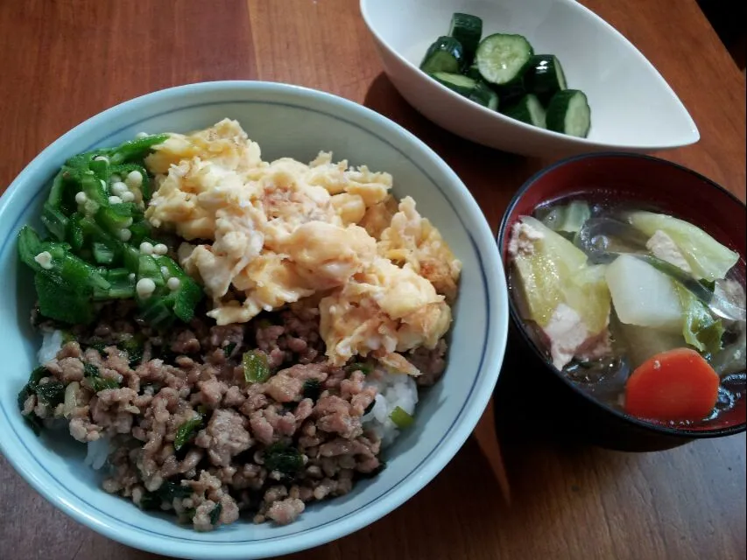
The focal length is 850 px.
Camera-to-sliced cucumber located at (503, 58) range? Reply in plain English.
Looking through the camera, the sliced cucumber located at (503, 58) is about 38.5 cm away.

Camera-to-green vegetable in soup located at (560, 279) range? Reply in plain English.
Seen from the camera, the green vegetable in soup located at (560, 279) lies at a depth of 31.8 cm.

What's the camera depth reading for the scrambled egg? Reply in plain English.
The range from the camera to the scrambled egg is 28.0 cm.

